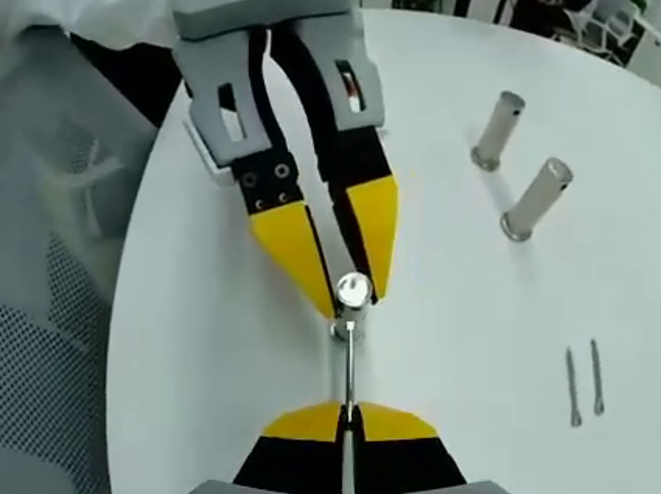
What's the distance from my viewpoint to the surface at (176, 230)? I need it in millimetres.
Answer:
~208 millimeters.
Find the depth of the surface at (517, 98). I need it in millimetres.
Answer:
~189 millimeters.
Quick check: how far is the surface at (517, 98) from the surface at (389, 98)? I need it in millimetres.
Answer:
~123 millimeters.
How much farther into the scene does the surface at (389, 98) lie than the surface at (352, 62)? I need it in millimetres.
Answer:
~155 millimeters.
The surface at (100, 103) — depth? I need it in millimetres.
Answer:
~212 millimeters.
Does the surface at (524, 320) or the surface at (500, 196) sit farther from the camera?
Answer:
The surface at (500, 196).
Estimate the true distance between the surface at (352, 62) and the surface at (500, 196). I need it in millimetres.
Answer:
~161 millimeters.
